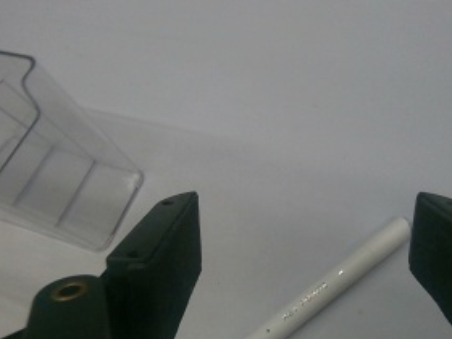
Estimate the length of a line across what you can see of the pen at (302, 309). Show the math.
Real span ≈ 1.3 cm
Opposite edges: (294, 299), (311, 319)
Apparent span = √((311 - 294)² + (319 - 299)²) = 26 px
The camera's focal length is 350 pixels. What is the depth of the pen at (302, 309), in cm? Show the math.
Distance = focal length · real span / apparent span = 350 · 1.3 / 26 = 17.5 cm
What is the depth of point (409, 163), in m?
0.214
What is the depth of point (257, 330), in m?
0.176
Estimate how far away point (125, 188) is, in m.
0.224
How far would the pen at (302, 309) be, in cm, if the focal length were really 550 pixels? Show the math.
Distance = focal length · real span / apparent span = 550 · 1.3 / 26 = 27.5 cm
